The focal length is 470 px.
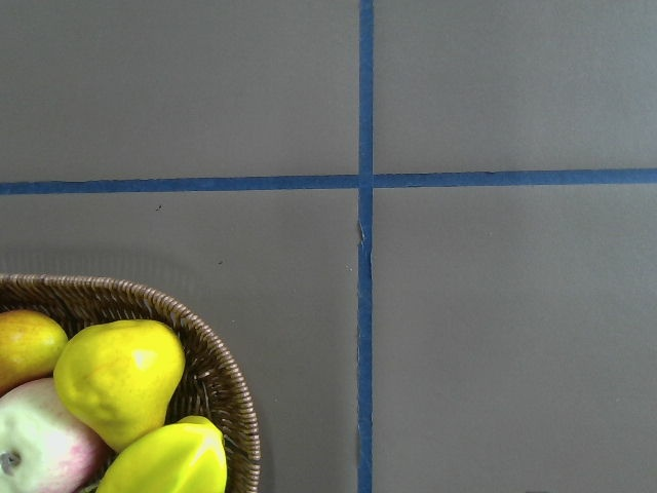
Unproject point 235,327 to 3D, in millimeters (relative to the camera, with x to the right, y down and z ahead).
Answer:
(-70, 61, 355)

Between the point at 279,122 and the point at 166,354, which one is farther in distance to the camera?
the point at 279,122

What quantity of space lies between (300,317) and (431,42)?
0.223 metres

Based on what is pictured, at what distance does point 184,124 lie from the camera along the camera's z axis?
0.366 metres

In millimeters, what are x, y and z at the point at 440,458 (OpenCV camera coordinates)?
(78, 151, 334)

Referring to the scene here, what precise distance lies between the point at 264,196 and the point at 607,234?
24.4 centimetres

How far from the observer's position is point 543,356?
12.98 inches

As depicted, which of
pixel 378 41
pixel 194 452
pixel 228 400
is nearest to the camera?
pixel 194 452

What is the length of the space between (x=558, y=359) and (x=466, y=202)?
126 mm

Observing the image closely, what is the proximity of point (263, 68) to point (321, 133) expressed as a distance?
68mm

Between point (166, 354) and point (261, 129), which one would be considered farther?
point (261, 129)

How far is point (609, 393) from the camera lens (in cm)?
32.4

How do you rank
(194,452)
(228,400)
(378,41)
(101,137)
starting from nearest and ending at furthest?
(194,452) → (228,400) → (378,41) → (101,137)

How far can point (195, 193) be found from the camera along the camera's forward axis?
14.29 inches

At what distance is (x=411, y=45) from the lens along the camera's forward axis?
1.141 feet

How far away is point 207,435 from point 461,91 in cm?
29.1

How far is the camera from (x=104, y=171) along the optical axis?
0.372 meters

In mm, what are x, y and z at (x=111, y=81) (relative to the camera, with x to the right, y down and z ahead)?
(-173, -129, 375)

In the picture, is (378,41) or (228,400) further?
(378,41)

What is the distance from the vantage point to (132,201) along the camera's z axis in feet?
1.209

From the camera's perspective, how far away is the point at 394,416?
33.9 centimetres

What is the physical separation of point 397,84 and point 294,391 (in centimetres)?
23.8

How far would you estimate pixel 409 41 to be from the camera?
348mm
